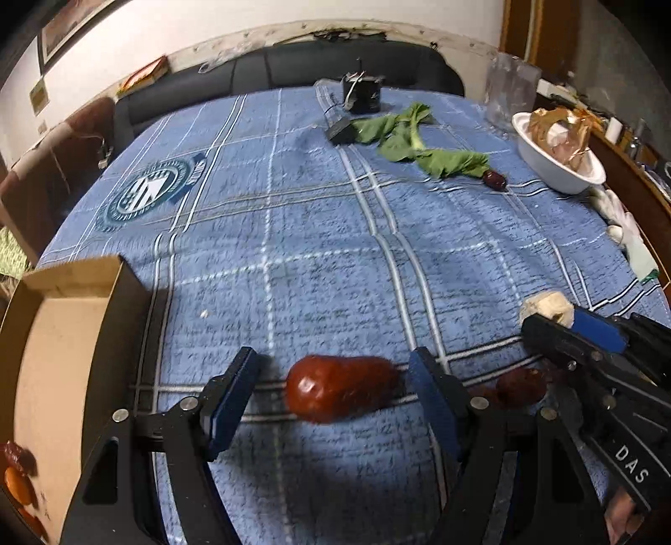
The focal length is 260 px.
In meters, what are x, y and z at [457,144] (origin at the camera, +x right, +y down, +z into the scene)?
(0.155, -0.174, 0.264)

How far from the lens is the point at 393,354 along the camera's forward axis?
0.399 ft

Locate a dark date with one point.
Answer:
[15,457]

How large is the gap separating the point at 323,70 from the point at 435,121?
0.88m

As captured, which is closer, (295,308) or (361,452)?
(361,452)

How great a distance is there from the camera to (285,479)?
3.44 inches

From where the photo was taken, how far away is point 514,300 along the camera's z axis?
0.13 meters

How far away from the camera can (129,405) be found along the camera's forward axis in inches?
3.91

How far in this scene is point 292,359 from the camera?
0.12 metres

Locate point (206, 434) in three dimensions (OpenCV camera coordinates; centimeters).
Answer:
(-4.1, 4.8, 6.4)

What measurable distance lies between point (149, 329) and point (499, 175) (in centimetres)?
31.9

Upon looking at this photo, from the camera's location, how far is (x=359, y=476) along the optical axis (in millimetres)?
89

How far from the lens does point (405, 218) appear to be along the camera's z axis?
0.567ft

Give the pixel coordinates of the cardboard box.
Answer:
(63,365)

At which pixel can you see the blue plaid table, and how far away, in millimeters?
(315, 235), 166 millimeters

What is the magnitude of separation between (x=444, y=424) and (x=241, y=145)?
319 mm

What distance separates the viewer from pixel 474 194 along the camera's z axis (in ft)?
0.64

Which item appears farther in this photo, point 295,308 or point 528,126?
point 528,126

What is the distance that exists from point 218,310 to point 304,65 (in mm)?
1162

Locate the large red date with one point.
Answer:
(342, 392)

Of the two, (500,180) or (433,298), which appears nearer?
(433,298)
